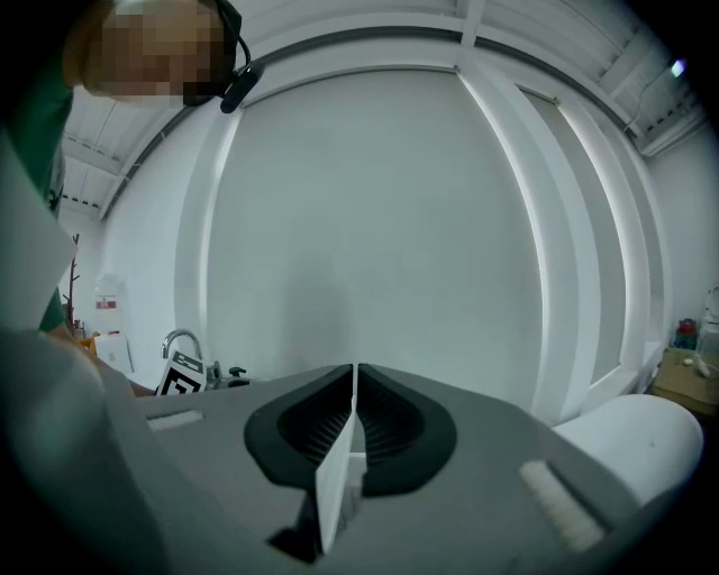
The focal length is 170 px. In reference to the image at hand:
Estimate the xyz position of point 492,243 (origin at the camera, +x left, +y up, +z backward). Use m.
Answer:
(-0.518, 0.156, -0.545)

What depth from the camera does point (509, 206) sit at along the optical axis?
54.7 centimetres

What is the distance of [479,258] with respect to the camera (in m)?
0.547

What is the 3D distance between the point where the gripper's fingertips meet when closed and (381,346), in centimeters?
48.5

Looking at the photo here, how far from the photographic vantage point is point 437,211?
1.913ft

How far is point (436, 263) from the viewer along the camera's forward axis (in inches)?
22.22

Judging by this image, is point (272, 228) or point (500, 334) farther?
point (272, 228)

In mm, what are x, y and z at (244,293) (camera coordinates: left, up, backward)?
(492, -44, -658)

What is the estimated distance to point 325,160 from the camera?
672 millimetres

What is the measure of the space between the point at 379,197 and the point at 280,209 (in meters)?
0.425

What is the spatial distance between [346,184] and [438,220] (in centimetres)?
39.3

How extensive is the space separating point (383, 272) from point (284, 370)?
0.530 metres

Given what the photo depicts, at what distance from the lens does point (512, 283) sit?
52.0 cm

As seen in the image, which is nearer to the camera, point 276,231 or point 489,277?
point 489,277

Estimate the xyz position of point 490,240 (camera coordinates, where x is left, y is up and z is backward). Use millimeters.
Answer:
(-509, 164, -547)

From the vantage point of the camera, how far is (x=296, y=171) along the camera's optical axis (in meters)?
0.687

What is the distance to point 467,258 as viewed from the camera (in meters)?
0.552

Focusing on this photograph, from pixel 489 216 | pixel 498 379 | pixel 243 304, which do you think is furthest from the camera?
pixel 243 304

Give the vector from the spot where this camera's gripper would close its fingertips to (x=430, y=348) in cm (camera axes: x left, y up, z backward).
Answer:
(-25.7, -17.1, -42.9)

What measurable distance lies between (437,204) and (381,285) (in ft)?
1.261

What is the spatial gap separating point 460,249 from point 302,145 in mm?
887

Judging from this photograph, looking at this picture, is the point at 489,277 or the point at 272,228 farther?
the point at 272,228

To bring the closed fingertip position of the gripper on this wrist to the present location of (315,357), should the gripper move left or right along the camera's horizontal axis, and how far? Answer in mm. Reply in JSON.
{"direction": "left", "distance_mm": 148}

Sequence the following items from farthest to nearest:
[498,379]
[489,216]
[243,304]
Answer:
[243,304]
[489,216]
[498,379]

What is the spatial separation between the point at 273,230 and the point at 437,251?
0.660m

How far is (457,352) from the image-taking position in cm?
52.2

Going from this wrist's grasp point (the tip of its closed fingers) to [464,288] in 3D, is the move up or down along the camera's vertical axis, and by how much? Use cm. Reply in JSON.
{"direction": "up", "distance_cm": 3.7}
